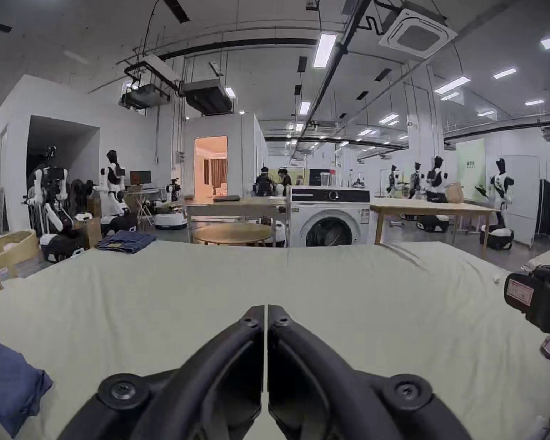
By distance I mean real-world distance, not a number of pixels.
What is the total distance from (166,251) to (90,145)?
190.33 inches

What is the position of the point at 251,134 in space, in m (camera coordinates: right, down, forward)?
(-0.710, -2.667, 5.975)

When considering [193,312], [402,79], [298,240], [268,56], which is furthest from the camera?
[268,56]

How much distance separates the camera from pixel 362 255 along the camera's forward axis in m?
0.84

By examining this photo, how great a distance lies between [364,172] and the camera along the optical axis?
7172 millimetres

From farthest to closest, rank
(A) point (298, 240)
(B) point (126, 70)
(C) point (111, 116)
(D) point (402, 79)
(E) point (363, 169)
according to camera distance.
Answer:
(E) point (363, 169) > (D) point (402, 79) > (C) point (111, 116) > (B) point (126, 70) > (A) point (298, 240)

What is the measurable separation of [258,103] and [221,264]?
29.505 feet

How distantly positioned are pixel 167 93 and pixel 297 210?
5.97m

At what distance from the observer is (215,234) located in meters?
1.74

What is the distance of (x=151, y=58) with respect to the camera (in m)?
2.52

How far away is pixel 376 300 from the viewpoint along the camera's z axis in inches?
19.38

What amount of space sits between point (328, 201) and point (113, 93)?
19.703 ft

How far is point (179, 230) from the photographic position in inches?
139.65

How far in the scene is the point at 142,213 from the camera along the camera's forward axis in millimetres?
3908

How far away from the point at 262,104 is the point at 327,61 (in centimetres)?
533.8

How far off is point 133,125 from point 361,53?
7291 mm

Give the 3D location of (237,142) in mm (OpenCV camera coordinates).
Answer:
(-1155, -2425, 5965)

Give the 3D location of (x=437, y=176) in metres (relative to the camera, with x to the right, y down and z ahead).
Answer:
(3.295, -0.853, 3.226)

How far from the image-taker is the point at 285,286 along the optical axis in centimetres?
59.0

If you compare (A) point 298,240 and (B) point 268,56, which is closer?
(A) point 298,240

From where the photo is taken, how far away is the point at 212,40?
3.81 m

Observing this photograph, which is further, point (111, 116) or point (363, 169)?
point (363, 169)

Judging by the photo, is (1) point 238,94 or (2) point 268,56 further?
(1) point 238,94
